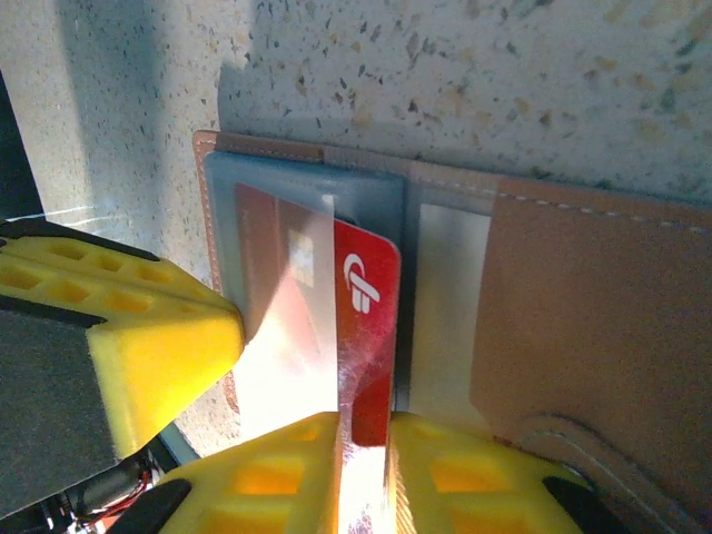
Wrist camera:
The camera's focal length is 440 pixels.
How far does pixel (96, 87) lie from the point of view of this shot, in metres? about 0.211m
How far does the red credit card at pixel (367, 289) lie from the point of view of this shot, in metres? about 0.078m
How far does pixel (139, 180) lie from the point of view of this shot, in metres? about 0.203m
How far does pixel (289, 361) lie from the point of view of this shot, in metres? about 0.108m
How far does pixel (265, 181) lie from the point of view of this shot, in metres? about 0.094m
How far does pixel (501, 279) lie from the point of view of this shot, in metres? about 0.072m
